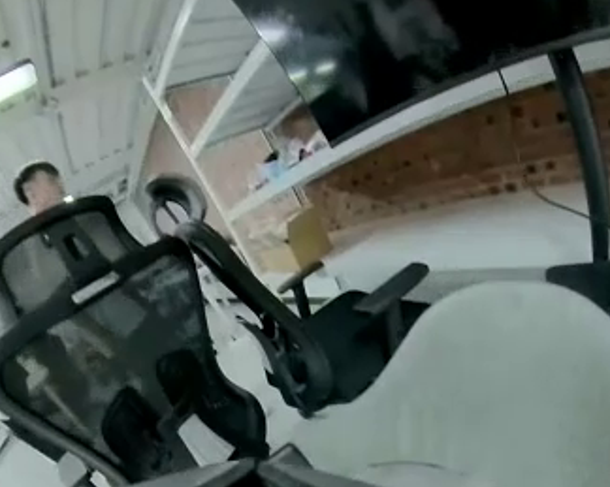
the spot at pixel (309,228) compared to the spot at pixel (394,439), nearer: the spot at pixel (394,439)
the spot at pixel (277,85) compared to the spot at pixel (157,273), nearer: the spot at pixel (157,273)
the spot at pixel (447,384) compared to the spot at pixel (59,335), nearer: the spot at pixel (447,384)
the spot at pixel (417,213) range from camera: 1476 mm
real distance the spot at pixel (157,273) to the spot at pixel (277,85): 1103 mm
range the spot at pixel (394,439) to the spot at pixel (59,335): 586 mm
